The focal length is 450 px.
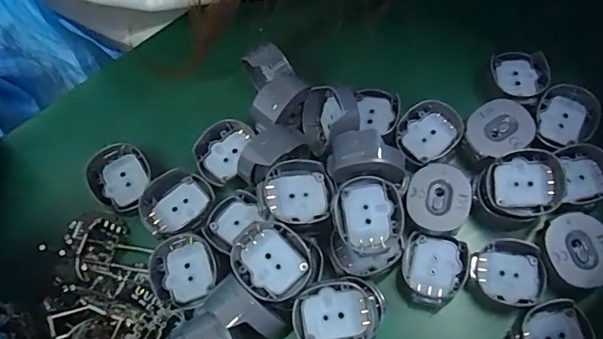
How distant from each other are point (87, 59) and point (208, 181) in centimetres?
10.2

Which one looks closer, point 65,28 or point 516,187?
point 516,187

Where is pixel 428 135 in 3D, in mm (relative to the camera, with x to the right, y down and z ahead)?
(55, -14, 186)

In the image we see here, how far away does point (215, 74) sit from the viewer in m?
0.23

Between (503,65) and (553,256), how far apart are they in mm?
90

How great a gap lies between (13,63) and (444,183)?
0.748 feet

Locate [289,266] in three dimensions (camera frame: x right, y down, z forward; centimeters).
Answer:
(-0.4, 3.5, 16.1)

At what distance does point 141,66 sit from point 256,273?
0.420ft

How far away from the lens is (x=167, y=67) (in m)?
0.23

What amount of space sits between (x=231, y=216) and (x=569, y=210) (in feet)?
0.44

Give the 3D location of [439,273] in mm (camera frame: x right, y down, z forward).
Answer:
(53, 40, 163)

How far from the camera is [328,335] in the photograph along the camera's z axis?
152 millimetres

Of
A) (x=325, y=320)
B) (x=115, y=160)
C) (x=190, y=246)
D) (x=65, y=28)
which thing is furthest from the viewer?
(x=65, y=28)

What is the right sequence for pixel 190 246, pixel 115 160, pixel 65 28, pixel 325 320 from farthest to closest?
1. pixel 65 28
2. pixel 115 160
3. pixel 190 246
4. pixel 325 320

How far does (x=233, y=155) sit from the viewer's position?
198mm

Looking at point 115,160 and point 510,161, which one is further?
point 115,160

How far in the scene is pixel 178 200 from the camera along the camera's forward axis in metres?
0.19

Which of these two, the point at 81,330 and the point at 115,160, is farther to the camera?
the point at 115,160

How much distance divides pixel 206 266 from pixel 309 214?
0.151ft

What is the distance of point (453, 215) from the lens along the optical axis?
16.4 cm

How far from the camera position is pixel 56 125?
0.778 ft

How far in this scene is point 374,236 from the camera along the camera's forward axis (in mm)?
163

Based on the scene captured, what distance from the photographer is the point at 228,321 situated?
15.1 centimetres
